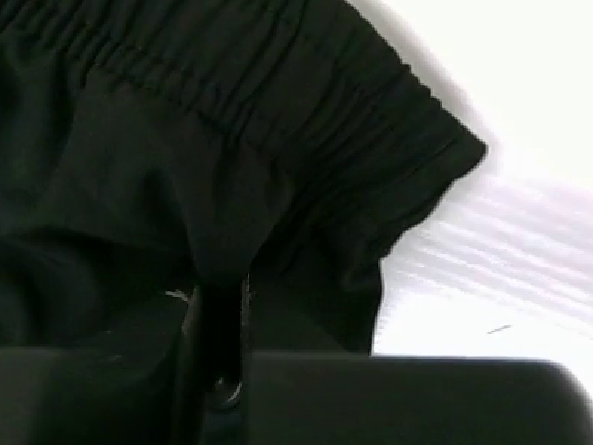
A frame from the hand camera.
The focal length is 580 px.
Taking depth into account, the waistband at pixel (211, 45) and the point at (445, 261) are 9.3 centimetres apart.
Between the point at (491, 303) and the point at (0, 82), the nearer to the camera turns out to be the point at (0, 82).
The camera is separated from the waistband at pixel (211, 45) by 12.6 centimetres.
Of the point at (445, 261) and the point at (211, 100), the lower depth value goes to the point at (211, 100).
The point at (157, 137) has a depth from the camera of 12.5 centimetres.
In camera coordinates, the point at (424, 337) has a depth of 18.0 centimetres.
A string stretched from the point at (211, 100) to the point at (424, 337) would measure 9.8 centimetres.
Going straight from the point at (491, 303) to the point at (157, 137) covers 10.8 centimetres.
